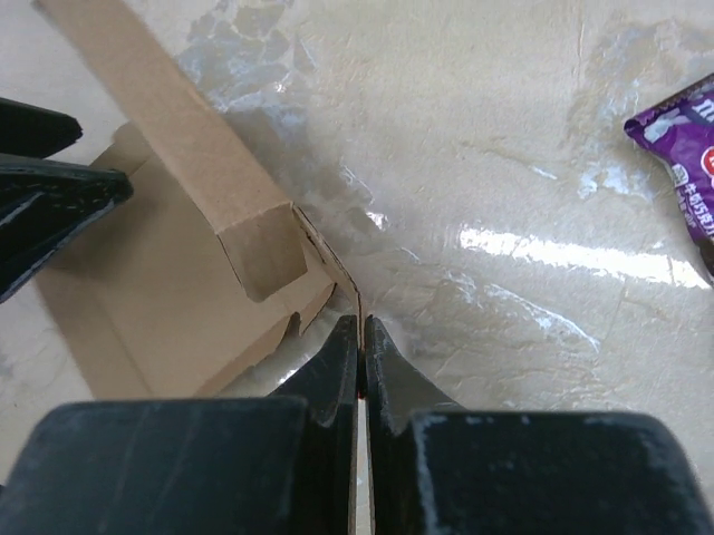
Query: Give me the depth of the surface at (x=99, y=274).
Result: around 24.7 cm
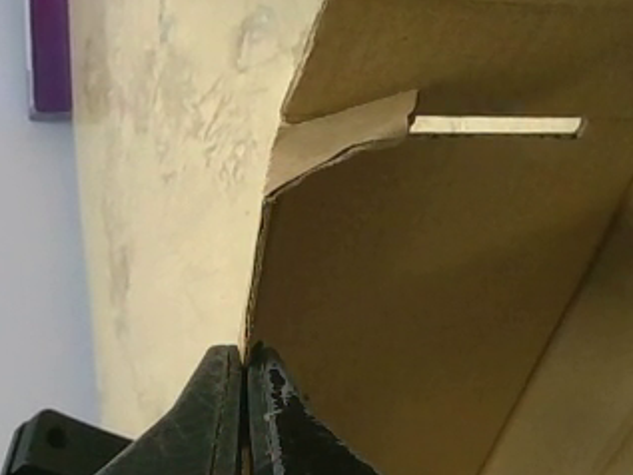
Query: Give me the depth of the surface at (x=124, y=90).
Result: around 61.2 cm
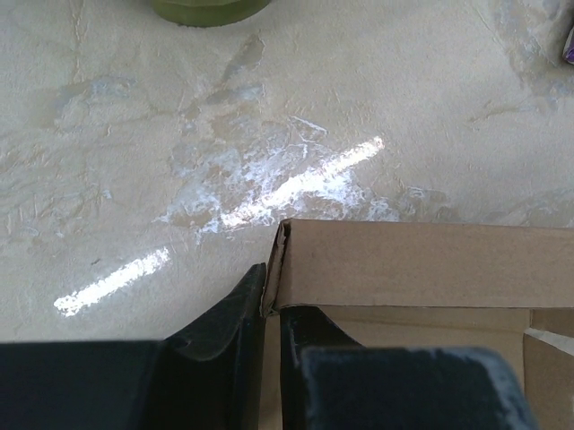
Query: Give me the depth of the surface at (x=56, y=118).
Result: around 18.0 cm
